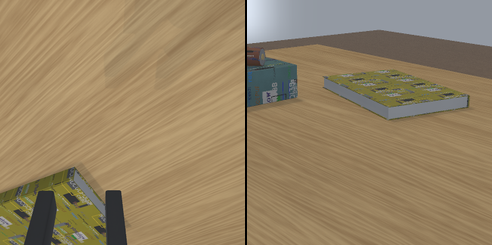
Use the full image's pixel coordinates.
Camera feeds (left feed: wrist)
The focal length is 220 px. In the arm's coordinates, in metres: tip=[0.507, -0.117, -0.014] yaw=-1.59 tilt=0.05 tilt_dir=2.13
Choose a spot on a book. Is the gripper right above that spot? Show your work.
Book: pixel (13, 212)
Going straight down, the gripper lands at: (89, 119)
Gap right in the picture ≈ -0.090 m
Gap up in the picture ≈ -0.118 m
Picture right, in the arm's axes = (cos(yaw), sin(yaw)) = (cos(-1.59), sin(-1.59)) = (-0.019, -1.000)
Picture up, in the arm's axes = (-sin(yaw), cos(yaw)) = (1.000, -0.019)
Move = gap right × picture right + gap up × picture up = -0.090 × (-0.019, -1.000) + (-0.118) × (1.000, -0.019) = (-0.116, 0.092) m
New position = tip + move = (0.507, -0.117) + (-0.116, 0.092) = (0.391, -0.025) m
Distance to move = √((-0.116)² + 0.092²) = 0.148 m
Lined up (within 0.02 m)? 0.148 ≥ 0.02, so no
